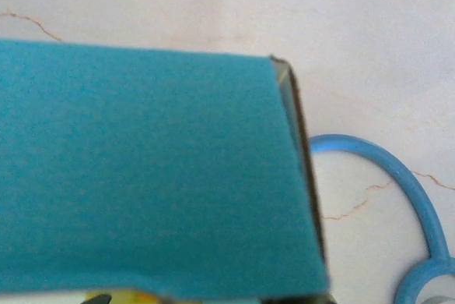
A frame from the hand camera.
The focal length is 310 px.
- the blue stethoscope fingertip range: 14.7 centimeters.
